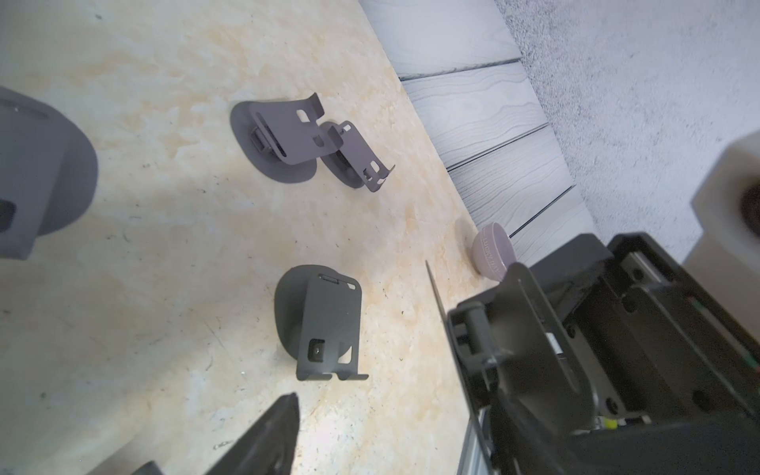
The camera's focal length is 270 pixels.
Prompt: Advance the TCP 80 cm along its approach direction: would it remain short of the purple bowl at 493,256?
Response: no

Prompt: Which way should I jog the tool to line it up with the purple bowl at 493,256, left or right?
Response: right

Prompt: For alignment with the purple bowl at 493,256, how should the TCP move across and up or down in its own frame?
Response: right 19.0 cm, then down 13.8 cm

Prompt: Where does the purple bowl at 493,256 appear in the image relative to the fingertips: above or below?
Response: above

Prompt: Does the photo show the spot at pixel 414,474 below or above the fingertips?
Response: below

